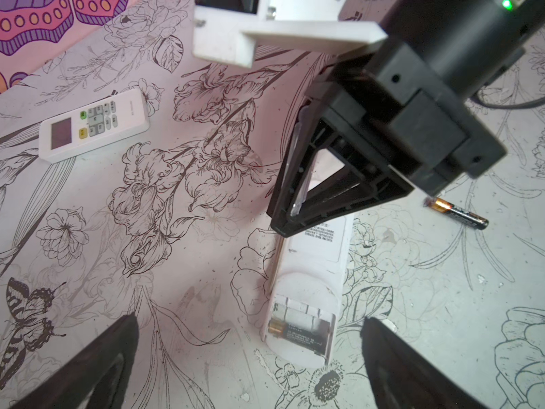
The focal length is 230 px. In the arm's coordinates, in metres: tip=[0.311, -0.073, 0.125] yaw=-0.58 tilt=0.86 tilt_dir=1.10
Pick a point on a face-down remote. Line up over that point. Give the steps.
Face-down remote: pixel (308, 283)
Where the gripper would land: (262, 315)
Offset right in the image ≈ 0.039 m
Offset up in the image ≈ 0.022 m
Image right, in the arm's axes = (cos(yaw), sin(yaw)) = (cos(-0.58), sin(-0.58)) = (0.836, -0.548)
Image up, in the arm's axes = (-sin(yaw), cos(yaw)) = (0.548, 0.836)
Move = offset right × image right + offset up × image up = 0.039 × (0.836, -0.548) + 0.022 × (0.548, 0.836) = (0.045, -0.003) m
New position = tip + move = (0.311, -0.073) + (0.045, -0.003) = (0.356, -0.076) m
Distance to move = √(0.045² + (-0.003)²) = 0.045 m
Lined up before the move (within 0.02 m)? 0.045 ≥ 0.02, so no
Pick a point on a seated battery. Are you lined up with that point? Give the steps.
Seated battery: pixel (294, 331)
Where the gripper would land: (262, 315)
Offset right in the image ≈ 0.025 m
Offset up in the image ≈ -0.010 m
Image right, in the arm's axes = (cos(yaw), sin(yaw)) = (cos(-0.58), sin(-0.58)) = (0.836, -0.548)
Image up, in the arm's axes = (-sin(yaw), cos(yaw)) = (0.548, 0.836)
Move = offset right × image right + offset up × image up = 0.025 × (0.836, -0.548) + (-0.010) × (0.548, 0.836) = (0.015, -0.022) m
New position = tip + move = (0.311, -0.073) + (0.015, -0.022) = (0.326, -0.095) m
Distance to move = √(0.015² + (-0.022)²) = 0.027 m
Lined up (within 0.02 m)? 0.027 ≥ 0.02, so no
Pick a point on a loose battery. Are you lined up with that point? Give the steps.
Loose battery: pixel (457, 213)
Where the gripper would land: (262, 315)
Offset right in the image ≈ 0.176 m
Offset up in the image ≈ 0.077 m
Image right, in the arm's axes = (cos(yaw), sin(yaw)) = (cos(-0.58), sin(-0.58)) = (0.836, -0.548)
Image up, in the arm's axes = (-sin(yaw), cos(yaw)) = (0.548, 0.836)
Move = offset right × image right + offset up × image up = 0.176 × (0.836, -0.548) + 0.077 × (0.548, 0.836) = (0.189, -0.032) m
New position = tip + move = (0.311, -0.073) + (0.189, -0.032) = (0.500, -0.105) m
Distance to move = √(0.189² + (-0.032)²) = 0.192 m
Lined up (within 0.02 m)? 0.192 ≥ 0.02, so no
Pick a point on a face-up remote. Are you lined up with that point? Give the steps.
Face-up remote: pixel (94, 124)
Where the gripper would land: (262, 315)
Offset right in the image ≈ -0.191 m
Offset up in the image ≈ 0.193 m
Image right, in the arm's axes = (cos(yaw), sin(yaw)) = (cos(-0.58), sin(-0.58)) = (0.836, -0.548)
Image up, in the arm's axes = (-sin(yaw), cos(yaw)) = (0.548, 0.836)
Move = offset right × image right + offset up × image up = -0.191 × (0.836, -0.548) + 0.193 × (0.548, 0.836) = (-0.054, 0.266) m
New position = tip + move = (0.311, -0.073) + (-0.054, 0.266) = (0.257, 0.193) m
Distance to move = √((-0.054)² + 0.266²) = 0.271 m
Lined up (within 0.02 m)? 0.271 ≥ 0.02, so no
